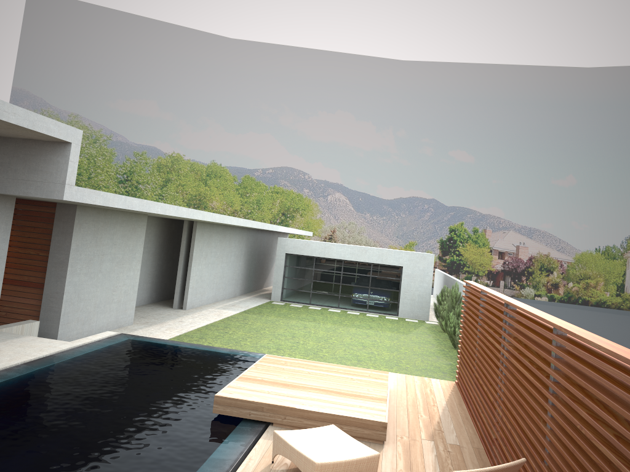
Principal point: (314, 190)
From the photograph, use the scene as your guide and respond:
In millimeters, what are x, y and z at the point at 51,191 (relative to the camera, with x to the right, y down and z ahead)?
(-4168, 16, 8615)

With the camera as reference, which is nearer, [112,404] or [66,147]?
[112,404]

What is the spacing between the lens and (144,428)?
18.8 feet

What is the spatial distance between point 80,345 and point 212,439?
4.49m

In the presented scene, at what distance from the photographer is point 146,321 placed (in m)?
15.2

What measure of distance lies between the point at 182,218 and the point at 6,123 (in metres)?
8.33

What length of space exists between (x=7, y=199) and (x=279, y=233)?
2198 cm

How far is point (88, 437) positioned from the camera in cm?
534

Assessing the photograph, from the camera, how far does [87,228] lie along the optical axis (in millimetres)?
11942

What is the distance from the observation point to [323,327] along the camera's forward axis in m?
17.8

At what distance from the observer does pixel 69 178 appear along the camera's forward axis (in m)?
8.67

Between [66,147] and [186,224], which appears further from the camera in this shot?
[186,224]

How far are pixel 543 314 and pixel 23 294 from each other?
10978 mm

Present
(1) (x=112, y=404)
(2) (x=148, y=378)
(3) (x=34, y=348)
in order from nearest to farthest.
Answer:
(1) (x=112, y=404)
(2) (x=148, y=378)
(3) (x=34, y=348)

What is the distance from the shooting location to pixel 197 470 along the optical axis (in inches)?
192

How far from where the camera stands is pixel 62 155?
865 cm

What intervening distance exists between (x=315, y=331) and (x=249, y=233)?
9033mm

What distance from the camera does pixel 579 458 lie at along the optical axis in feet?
10.6

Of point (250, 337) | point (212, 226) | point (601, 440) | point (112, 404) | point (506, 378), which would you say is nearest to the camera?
point (601, 440)

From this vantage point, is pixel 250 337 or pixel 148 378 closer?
pixel 148 378

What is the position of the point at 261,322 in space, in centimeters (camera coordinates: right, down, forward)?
(-171, 422, 1729)

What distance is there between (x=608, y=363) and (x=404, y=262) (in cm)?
2033

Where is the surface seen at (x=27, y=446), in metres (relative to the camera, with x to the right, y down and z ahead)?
(-2.63, 2.35, 4.99)
